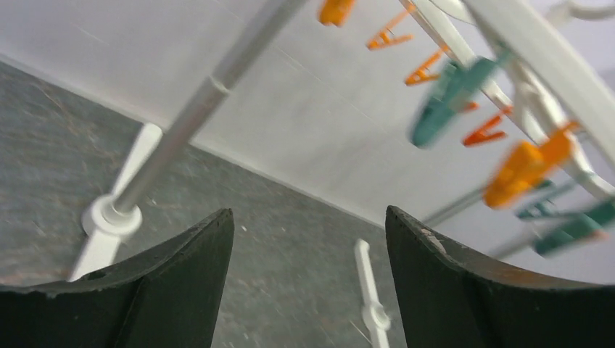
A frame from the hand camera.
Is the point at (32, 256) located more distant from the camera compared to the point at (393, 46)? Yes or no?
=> no
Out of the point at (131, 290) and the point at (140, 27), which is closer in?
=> the point at (131, 290)
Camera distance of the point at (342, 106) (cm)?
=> 63.3 cm
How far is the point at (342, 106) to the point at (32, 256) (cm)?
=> 51.9 cm
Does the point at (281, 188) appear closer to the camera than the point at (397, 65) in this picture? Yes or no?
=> no
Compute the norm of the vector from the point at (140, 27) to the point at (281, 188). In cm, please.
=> 40.0 cm
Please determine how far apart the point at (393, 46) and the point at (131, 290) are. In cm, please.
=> 58.6 cm
